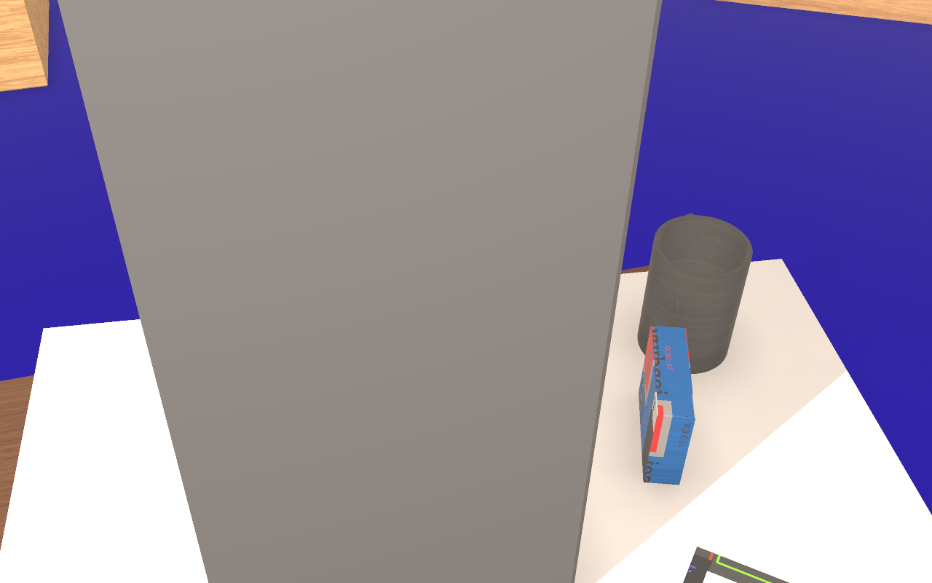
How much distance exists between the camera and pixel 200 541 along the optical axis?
1.919 feet

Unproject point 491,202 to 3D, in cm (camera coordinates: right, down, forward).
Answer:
(1.1, -3.8, 45.9)

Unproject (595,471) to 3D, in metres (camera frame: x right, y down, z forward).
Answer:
(0.094, 0.131, 0.772)

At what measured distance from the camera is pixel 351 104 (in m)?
0.416

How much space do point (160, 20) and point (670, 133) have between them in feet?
7.889

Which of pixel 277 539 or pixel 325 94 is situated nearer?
pixel 325 94

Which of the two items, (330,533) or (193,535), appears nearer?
(330,533)

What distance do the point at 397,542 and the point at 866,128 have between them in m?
2.421

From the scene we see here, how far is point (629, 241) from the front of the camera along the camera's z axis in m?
2.361

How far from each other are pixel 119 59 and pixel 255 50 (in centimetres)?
4.9

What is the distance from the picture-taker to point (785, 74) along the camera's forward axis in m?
2.908

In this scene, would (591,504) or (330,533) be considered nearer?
(330,533)

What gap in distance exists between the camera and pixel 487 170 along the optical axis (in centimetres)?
44.7

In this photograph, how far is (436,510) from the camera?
0.599 m

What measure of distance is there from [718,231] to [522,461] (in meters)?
0.333

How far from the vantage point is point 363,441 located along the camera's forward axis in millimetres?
550

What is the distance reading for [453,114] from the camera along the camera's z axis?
426 millimetres
